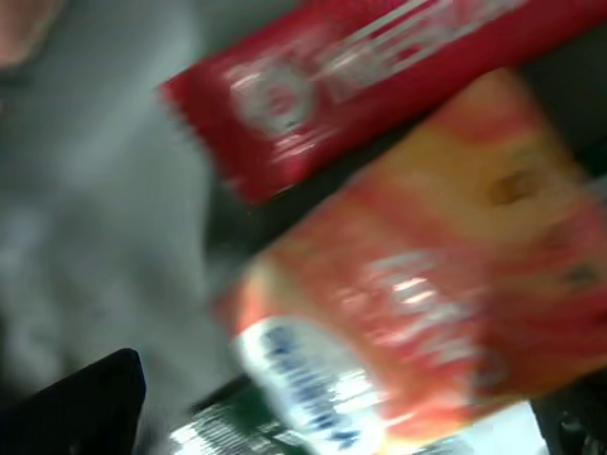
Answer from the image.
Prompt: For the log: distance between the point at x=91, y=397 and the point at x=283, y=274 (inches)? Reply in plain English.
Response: The distance separating the point at x=91, y=397 and the point at x=283, y=274 is roughly 1.7in.

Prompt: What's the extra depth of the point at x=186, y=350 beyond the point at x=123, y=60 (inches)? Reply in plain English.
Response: In this image, the point at x=186, y=350 is behind the point at x=123, y=60 by roughly 1.8in.

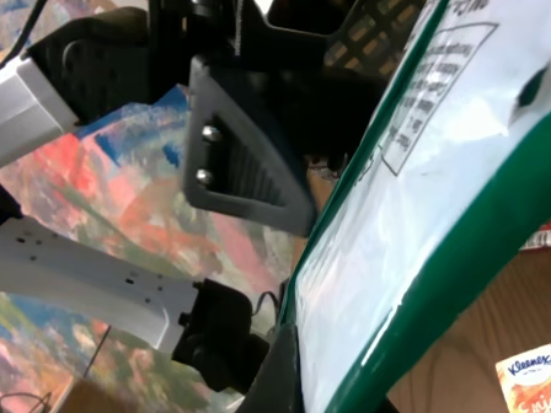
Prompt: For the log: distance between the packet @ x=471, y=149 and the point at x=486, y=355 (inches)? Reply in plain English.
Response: The distance separating the packet @ x=471, y=149 and the point at x=486, y=355 is roughly 12.6in.

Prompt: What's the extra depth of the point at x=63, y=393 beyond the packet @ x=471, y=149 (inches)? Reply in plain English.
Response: In this image, the point at x=63, y=393 is behind the packet @ x=471, y=149 by roughly 52.9in.

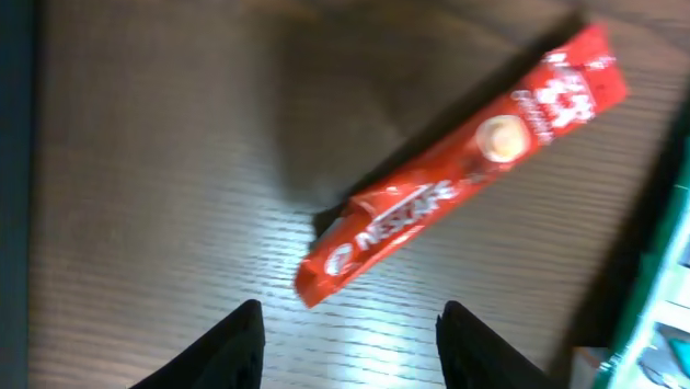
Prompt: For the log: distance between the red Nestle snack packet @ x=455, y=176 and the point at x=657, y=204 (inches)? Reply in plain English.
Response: The distance separating the red Nestle snack packet @ x=455, y=176 and the point at x=657, y=204 is roughly 3.9in.

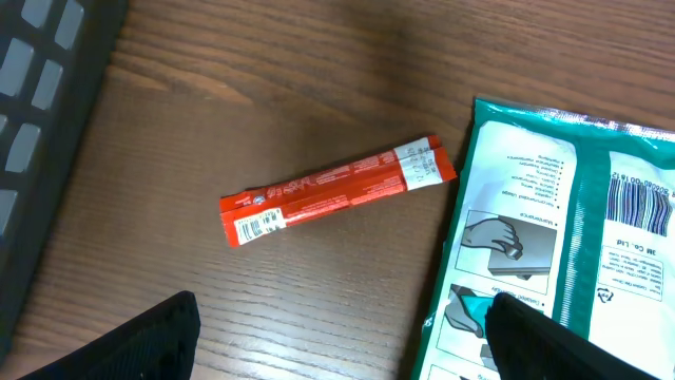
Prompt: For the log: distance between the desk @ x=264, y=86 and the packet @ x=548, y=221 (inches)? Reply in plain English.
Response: The distance separating the desk @ x=264, y=86 and the packet @ x=548, y=221 is roughly 8.0in.

